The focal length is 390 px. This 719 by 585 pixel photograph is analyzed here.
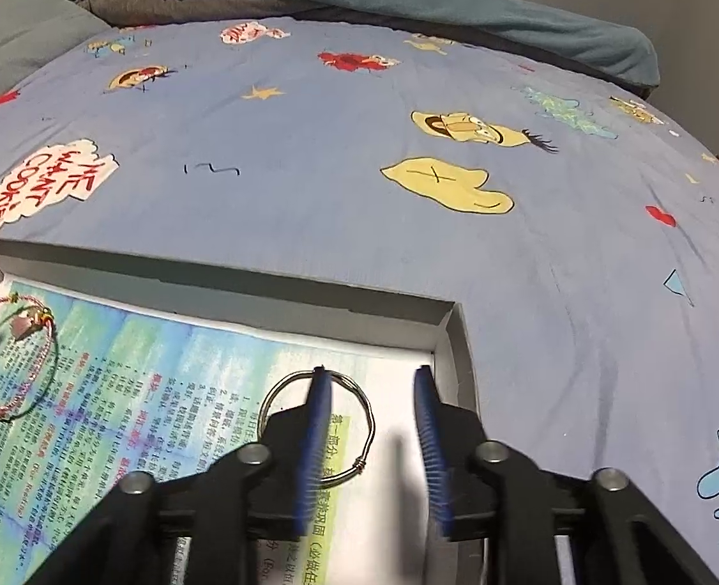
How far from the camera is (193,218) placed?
239mm

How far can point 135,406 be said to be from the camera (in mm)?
146

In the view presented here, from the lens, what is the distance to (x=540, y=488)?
0.216 ft

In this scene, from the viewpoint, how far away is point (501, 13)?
2.483ft

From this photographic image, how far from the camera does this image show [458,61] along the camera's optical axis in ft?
2.044

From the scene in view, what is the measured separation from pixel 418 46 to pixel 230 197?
2.074 ft

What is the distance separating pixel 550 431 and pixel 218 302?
0.159 m

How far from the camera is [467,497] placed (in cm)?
6.9

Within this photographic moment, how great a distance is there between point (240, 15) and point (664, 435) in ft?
3.602

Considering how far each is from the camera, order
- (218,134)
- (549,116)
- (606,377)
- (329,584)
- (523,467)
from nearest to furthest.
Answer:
1. (523,467)
2. (329,584)
3. (606,377)
4. (218,134)
5. (549,116)

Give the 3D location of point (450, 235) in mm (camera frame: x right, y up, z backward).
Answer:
(57, 36, -241)

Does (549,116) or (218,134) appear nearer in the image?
(218,134)

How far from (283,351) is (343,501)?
71 mm

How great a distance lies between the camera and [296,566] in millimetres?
109

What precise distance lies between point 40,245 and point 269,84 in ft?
1.201

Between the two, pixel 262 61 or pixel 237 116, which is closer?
pixel 237 116

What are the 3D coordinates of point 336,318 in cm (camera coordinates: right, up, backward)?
(-1.0, -1.1, -16.7)

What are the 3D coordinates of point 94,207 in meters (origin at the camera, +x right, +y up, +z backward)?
(-0.200, 0.063, -0.243)

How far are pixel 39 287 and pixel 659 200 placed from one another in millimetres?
547

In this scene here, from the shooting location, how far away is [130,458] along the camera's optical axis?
130 millimetres

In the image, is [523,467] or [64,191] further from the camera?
[64,191]

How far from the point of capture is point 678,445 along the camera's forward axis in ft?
0.457

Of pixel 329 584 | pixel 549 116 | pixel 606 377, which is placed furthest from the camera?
pixel 549 116
